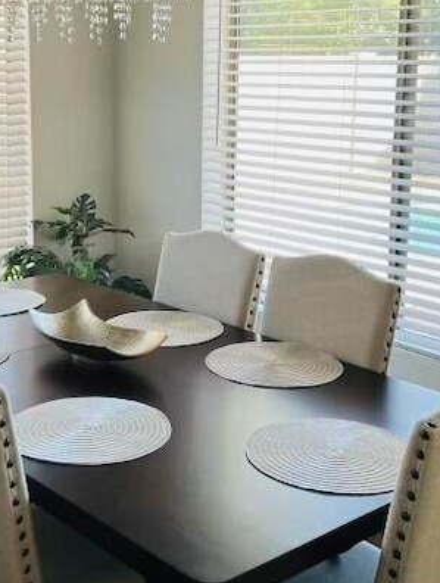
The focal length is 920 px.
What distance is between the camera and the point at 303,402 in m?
2.32

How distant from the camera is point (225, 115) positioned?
399 cm

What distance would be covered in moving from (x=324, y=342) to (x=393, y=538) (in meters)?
1.18

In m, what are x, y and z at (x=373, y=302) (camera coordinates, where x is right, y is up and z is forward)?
(0.44, -0.03, 2.69)

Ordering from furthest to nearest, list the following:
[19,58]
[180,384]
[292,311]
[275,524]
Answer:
[19,58] > [292,311] > [180,384] > [275,524]

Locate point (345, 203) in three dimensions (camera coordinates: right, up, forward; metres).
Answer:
(0.48, 0.34, 3.55)

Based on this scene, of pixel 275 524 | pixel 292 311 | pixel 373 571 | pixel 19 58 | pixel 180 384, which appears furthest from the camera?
pixel 19 58

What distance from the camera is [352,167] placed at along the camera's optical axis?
350 cm

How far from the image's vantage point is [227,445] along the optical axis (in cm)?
208

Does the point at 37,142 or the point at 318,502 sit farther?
the point at 37,142

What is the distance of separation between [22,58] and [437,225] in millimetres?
2027

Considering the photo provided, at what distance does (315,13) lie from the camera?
354 cm

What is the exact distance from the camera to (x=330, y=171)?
3.58 metres

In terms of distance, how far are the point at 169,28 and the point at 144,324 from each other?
5.82ft

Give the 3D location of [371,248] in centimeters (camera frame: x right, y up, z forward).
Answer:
(56, 17, 348)

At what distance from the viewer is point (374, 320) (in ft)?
8.83

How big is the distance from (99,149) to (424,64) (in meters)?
1.81

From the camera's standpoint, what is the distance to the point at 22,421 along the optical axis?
214 centimetres

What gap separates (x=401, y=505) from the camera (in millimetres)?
1647

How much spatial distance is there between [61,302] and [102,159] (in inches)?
59.1

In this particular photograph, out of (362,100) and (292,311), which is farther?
(362,100)

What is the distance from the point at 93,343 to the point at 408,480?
3.93 feet
